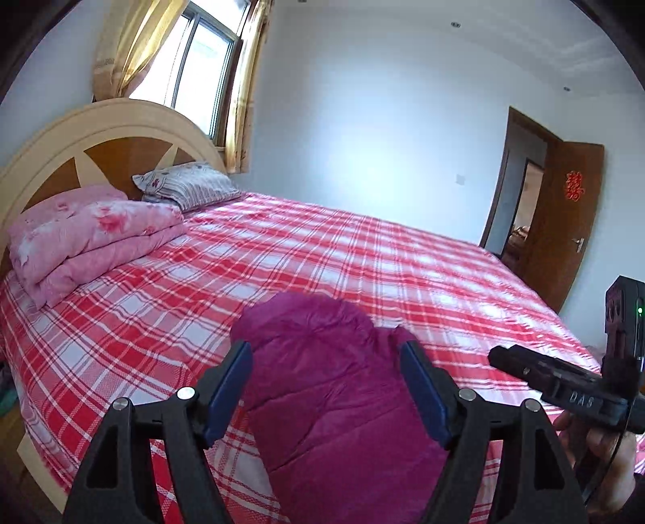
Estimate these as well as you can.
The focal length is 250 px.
Prompt: The striped pillow — depth (cm)? Round it. Don't guess: give "none" if it isn't shown.
Response: 94 cm

Prompt: Point to the magenta quilted jacket, then give the depth in cm. Don't guess: give "none" if it isn't shown.
Response: (334, 387), 23 cm

Prompt: Is pixel (396, 267) farther from the camera than pixel (210, 200), or is it the other way around?
Response: Pixel (210, 200)

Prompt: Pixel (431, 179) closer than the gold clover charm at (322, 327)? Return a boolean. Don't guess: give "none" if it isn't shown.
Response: none

